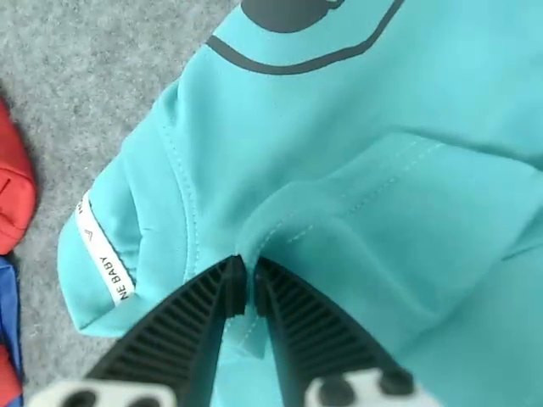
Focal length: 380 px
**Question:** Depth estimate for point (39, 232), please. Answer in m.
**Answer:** 0.19

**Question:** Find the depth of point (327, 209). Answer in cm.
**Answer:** 13

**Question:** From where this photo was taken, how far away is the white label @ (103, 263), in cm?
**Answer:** 16

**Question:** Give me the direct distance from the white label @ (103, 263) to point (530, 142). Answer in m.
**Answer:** 0.16

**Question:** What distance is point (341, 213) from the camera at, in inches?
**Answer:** 5

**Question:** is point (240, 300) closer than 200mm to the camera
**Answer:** Yes

